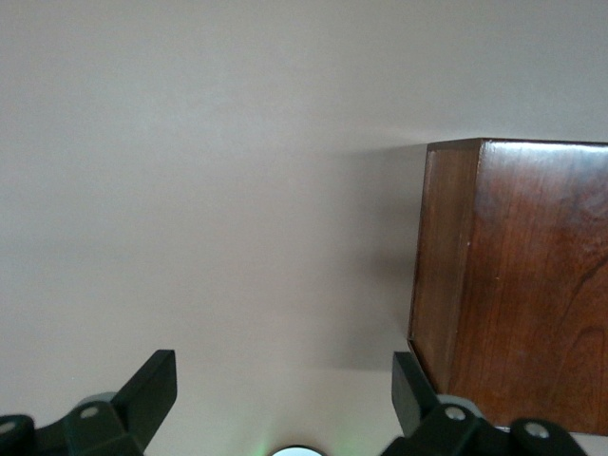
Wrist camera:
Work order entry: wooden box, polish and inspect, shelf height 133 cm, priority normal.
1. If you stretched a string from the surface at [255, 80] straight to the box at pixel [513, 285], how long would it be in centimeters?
~46.8 cm.
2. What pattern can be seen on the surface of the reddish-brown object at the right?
dark wood grain
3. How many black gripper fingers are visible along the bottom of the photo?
There are two black gripper fingers visible.
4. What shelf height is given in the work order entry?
The work order gives a shelf height of 133 cm.
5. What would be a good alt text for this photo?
A glossy brown wooden block or box at the right against a plain pale background, seen past a black gripper.
